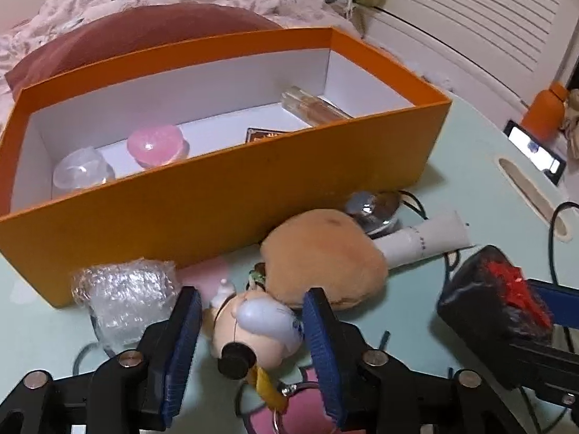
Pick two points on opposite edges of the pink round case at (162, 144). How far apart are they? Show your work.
Physical size ≈ 4.0 cm
Opposite edges: (129, 153), (185, 139)
Apparent size = √((185 − 129)² + (153 − 139)²) = 58 px
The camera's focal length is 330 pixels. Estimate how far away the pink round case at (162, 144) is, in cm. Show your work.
Depth = focal length × physical size ÷ apparent size = 330 × 4.0 ÷ 58 = 22.8 cm
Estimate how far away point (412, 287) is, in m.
0.153
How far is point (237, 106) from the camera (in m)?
0.246
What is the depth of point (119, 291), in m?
0.117
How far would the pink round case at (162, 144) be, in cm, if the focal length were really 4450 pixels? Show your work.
Depth = focal length × physical size ÷ apparent size = 4450 × 4.0 ÷ 58 = 306.9 cm
